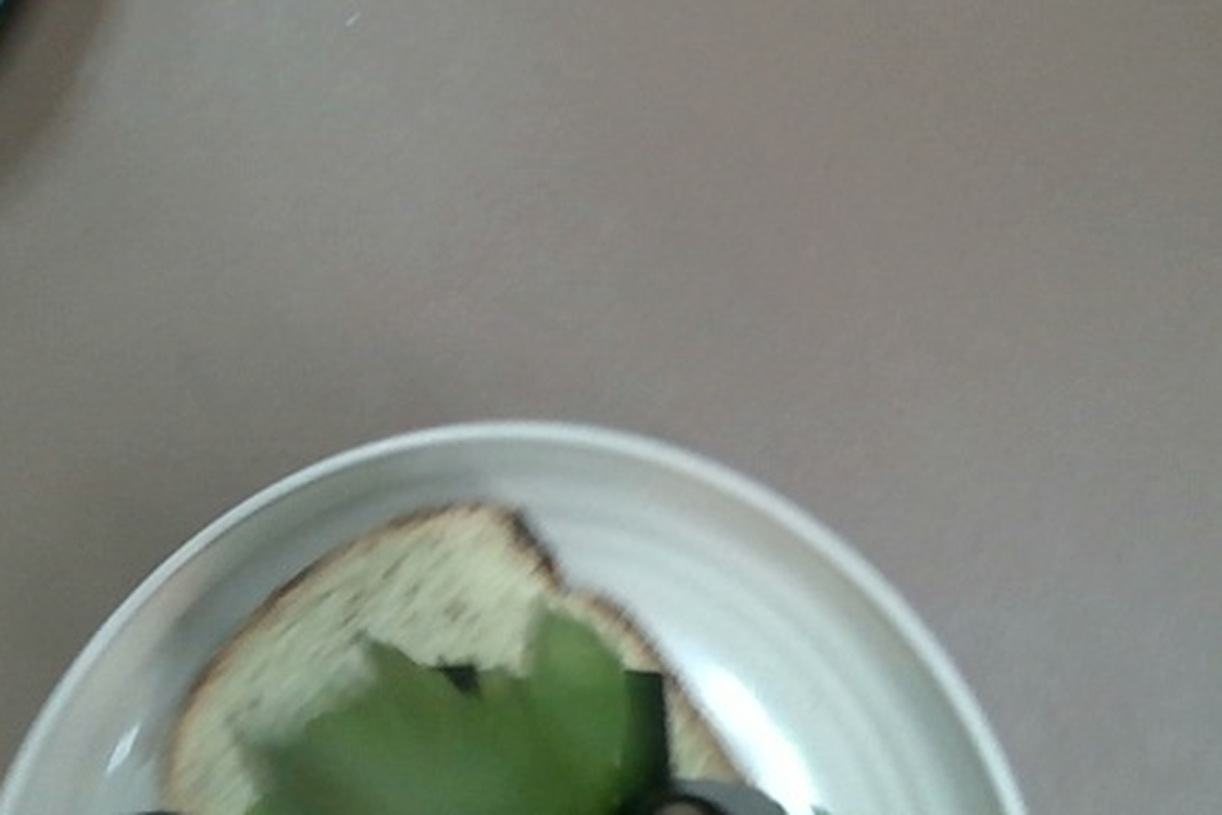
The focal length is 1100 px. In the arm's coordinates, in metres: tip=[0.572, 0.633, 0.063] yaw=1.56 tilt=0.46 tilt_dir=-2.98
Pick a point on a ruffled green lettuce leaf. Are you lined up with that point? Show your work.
Ruffled green lettuce leaf: at (470, 782)
Where the gripper would land: (551, 740)
Error right in the image ≈ -0.001 m
Error up in the image ≈ -0.003 m
Image right, in the arm's axes = (cos(yaw), sin(yaw)) = (cos(1.56), sin(1.56)) = (0.011, 1.000)
Image up, in the arm's axes = (-sin(yaw), cos(yaw)) = (-1.000, 0.011)
Move = error right * image right + error up * image up = -0.001 * (0.011, 1.000) + (-0.003) * (-1.000, 0.011) = (0.003, -0.001) m
Goal = tip + move = (0.572, 0.633) + (0.003, -0.001) = (0.575, 0.632) m
Distance to move = sqrt(0.003^2 + (-0.001)^2) = 0.003 m
Lined up (within 0.02 m)? 0.003 < 0.02, so yes
